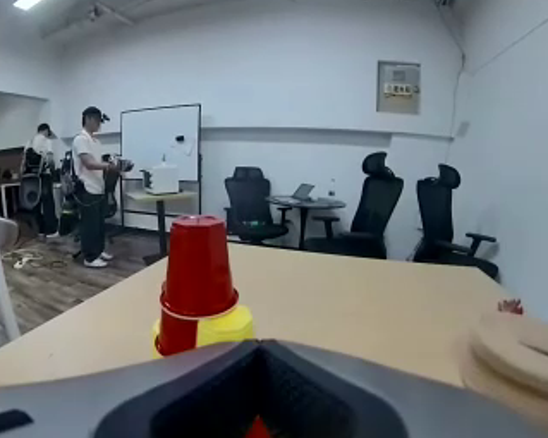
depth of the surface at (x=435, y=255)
5.8 feet

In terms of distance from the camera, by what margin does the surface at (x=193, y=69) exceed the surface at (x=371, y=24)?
1.7 feet

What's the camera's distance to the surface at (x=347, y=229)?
9.4 feet

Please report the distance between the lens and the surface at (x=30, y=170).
9.4 feet

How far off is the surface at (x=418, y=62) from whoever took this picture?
7.5 feet

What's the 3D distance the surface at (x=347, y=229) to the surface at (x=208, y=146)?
6.3 feet

